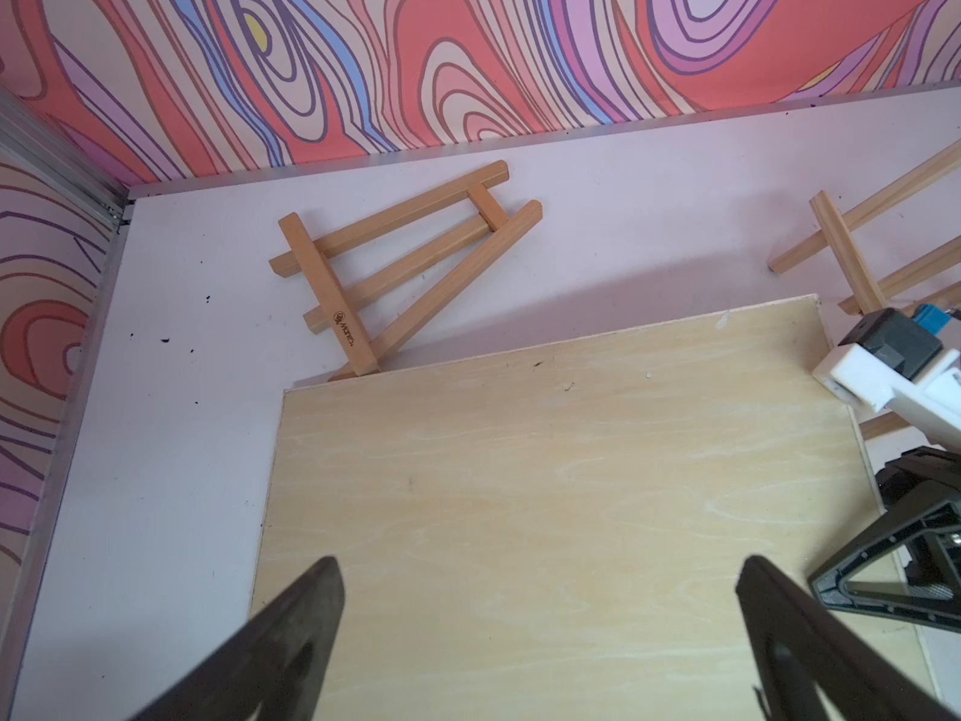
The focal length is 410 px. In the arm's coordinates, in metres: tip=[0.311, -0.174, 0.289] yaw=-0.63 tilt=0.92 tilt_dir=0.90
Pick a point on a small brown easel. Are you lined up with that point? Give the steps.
Small brown easel: at (396, 270)
Spot straight below the gripper: (527, 567)
Gap right in the picture ≈ -0.142 m
Gap up in the picture ≈ 0.269 m
Picture right, in the arm's axes = (cos(yaw), sin(yaw)) = (cos(-0.63), sin(-0.63)) = (0.808, -0.589)
Picture up, in the arm's axes = (-sin(yaw), cos(yaw)) = (0.589, 0.808)
Move = gap right × picture right + gap up × picture up = -0.142 × (0.808, -0.589) + 0.269 × (0.589, 0.808) = (0.044, 0.301) m
Target = tip + move = (0.311, -0.174) + (0.044, 0.301) = (0.355, 0.127) m
Length of the move = √(0.044² + 0.301²) = 0.304 m
Lined up (within 0.02 m)? 0.304 ≥ 0.02, so no
